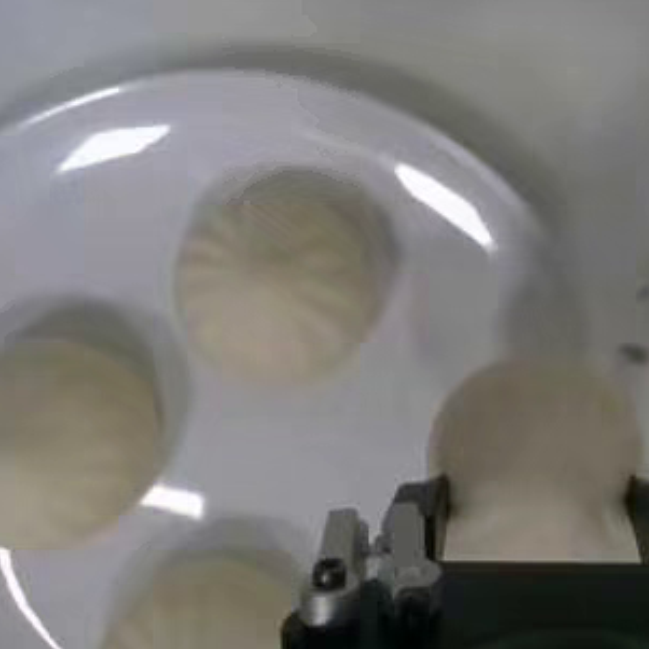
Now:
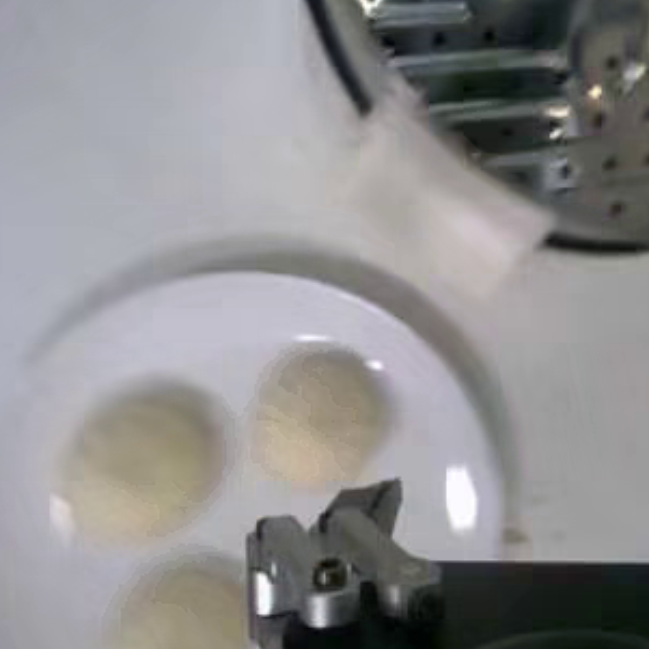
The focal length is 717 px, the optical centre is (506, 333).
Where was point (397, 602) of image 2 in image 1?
on the gripper
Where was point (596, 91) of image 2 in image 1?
out of view
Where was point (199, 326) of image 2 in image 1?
[60, 196]
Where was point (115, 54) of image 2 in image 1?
out of view
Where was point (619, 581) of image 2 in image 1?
on the gripper
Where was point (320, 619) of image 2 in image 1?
on the gripper
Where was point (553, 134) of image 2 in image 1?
out of view
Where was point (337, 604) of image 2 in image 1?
on the gripper
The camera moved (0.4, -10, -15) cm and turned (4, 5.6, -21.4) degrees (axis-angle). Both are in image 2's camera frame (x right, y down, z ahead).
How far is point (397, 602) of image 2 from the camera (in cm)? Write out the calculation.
Match in image 1: it moves with the camera, so can't triangulate
Depth ~ 14.6 cm
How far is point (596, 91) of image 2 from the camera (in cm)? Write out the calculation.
Match in image 1: out of view, so can't triangulate
Depth ~ 34.7 cm
